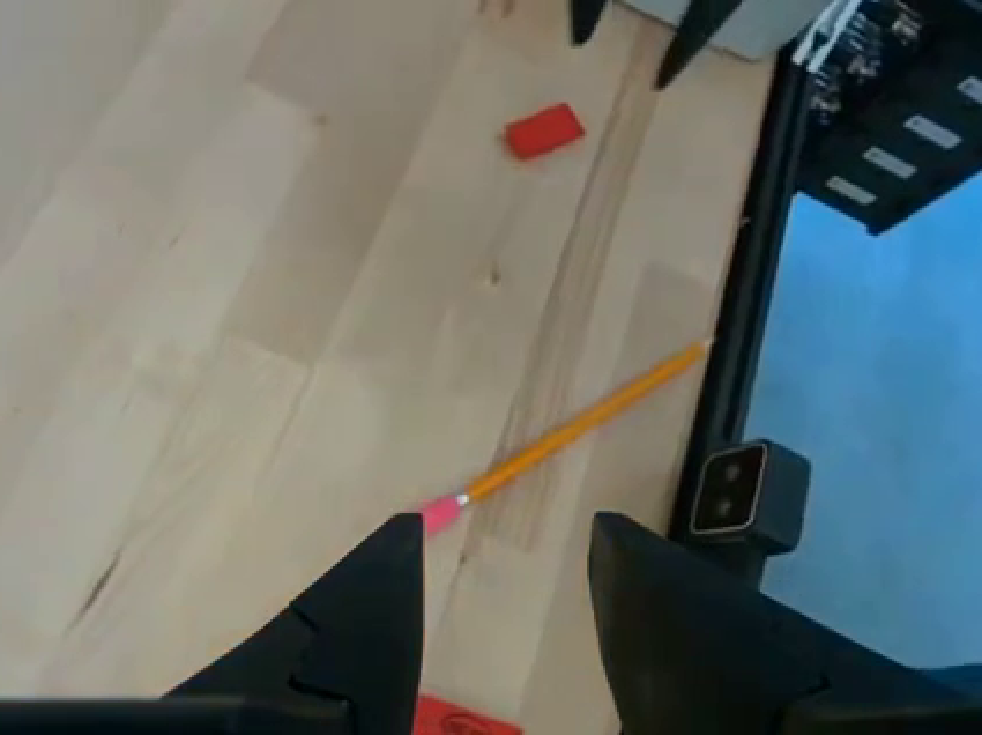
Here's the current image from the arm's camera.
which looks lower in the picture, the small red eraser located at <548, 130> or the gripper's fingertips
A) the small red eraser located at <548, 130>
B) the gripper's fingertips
B
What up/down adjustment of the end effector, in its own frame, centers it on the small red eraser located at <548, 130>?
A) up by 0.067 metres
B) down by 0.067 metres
A
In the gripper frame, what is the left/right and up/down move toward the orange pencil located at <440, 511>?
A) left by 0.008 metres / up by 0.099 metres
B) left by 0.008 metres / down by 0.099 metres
B
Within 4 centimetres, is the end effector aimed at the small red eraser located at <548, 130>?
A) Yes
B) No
B
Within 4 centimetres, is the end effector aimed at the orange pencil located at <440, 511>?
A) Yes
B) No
B
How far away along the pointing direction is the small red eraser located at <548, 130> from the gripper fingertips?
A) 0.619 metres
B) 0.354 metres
B
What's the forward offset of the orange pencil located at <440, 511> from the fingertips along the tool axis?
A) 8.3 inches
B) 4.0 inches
A
